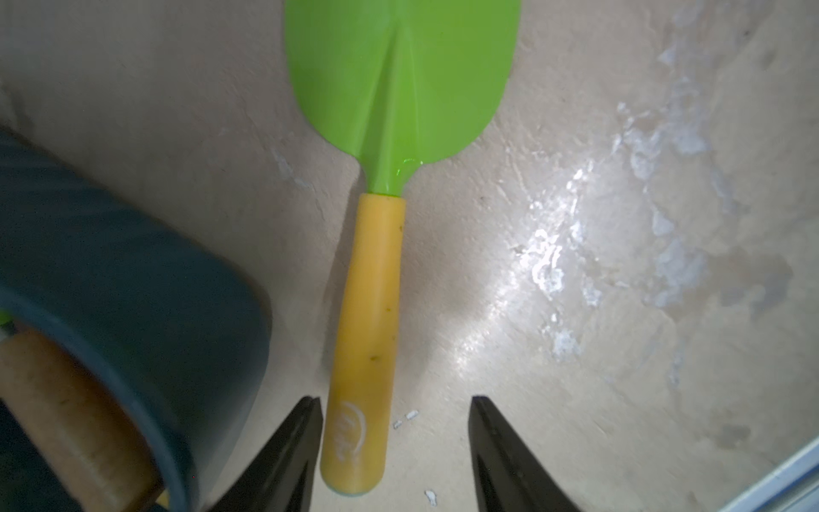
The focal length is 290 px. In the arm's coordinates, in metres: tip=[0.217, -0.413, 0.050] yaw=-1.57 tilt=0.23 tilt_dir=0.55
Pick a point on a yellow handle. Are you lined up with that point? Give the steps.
Yellow handle: pixel (367, 331)
Spot straight below the gripper: (398, 396)
Offset right in the picture ≈ -0.010 m
Offset up in the picture ≈ 0.023 m
Picture right, in the arm's axes = (cos(yaw), sin(yaw)) = (cos(-1.57), sin(-1.57)) = (0.001, -1.000)
Picture up, in the arm's axes = (-sin(yaw), cos(yaw)) = (1.000, 0.001)
Move = offset right × picture right + offset up × picture up = -0.010 × (0.001, -1.000) + 0.023 × (1.000, 0.001) = (0.023, 0.010) m
Goal = tip + move = (0.217, -0.413) + (0.023, 0.010) = (0.240, -0.403) m
Distance to move = √(0.023² + 0.010²) = 0.025 m
Lined up (within 0.02 m)? 0.025 ≥ 0.02, so no
